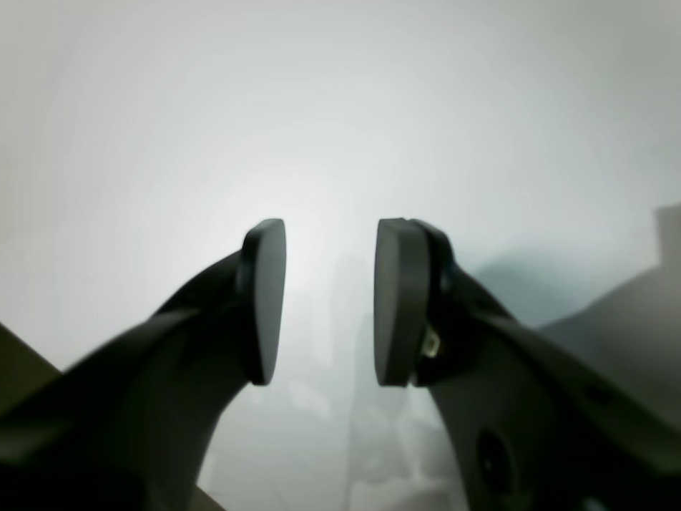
From where the picture was taken, the surface at 177,277 is about 193 mm away.
The distance from the camera to the surface at 71,244 comes out to 215 mm.
The front-to-back separation from the surface at 637,227 back to the surface at 33,21 is 98 mm.
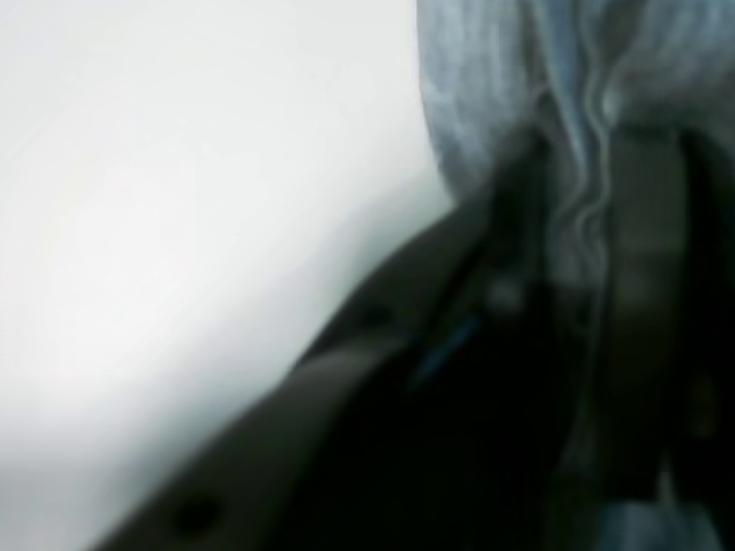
From where the picture was taken, the surface at 257,136 is about 134 mm away.
The distance from the camera to the surface at 60,159 comes out to 135 mm.
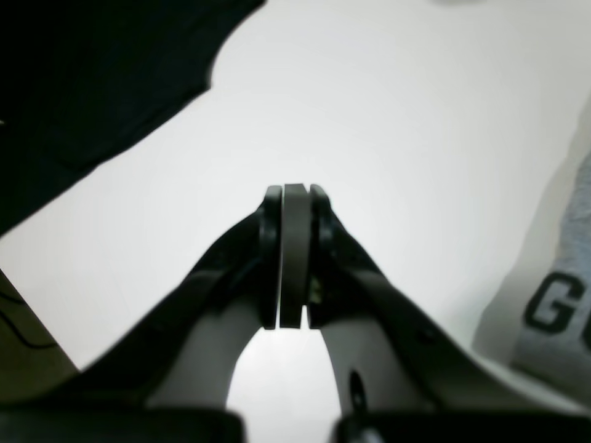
From where the picture was taken, the surface at 338,62 is about 306 mm away.
The distance from the camera to the surface at 62,261 comes out to 321 mm.
